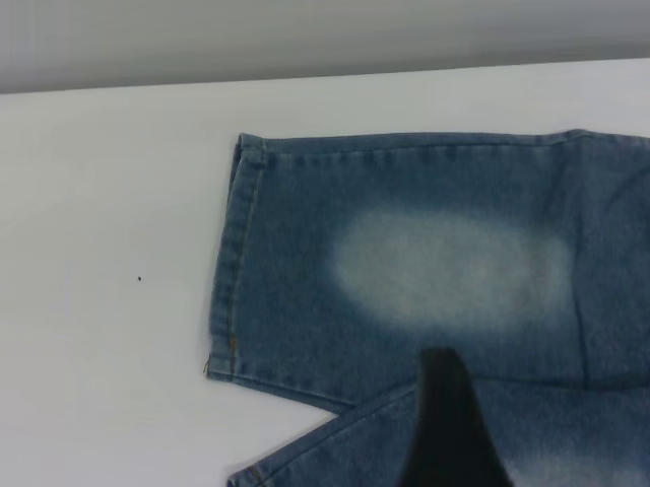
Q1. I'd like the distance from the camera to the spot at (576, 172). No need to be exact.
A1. approximately 17 in

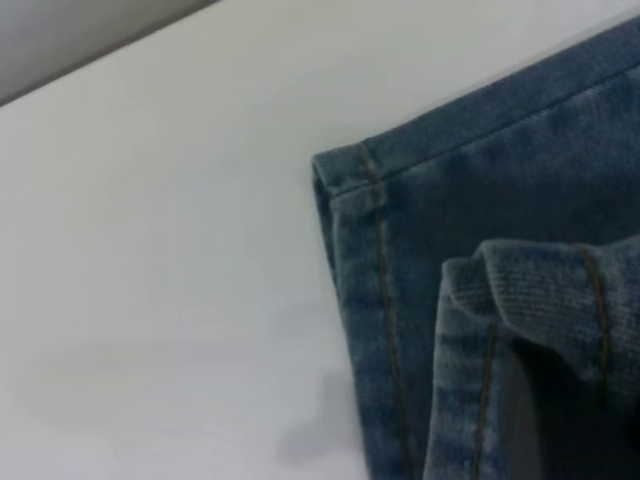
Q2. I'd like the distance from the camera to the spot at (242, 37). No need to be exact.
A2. approximately 8 in

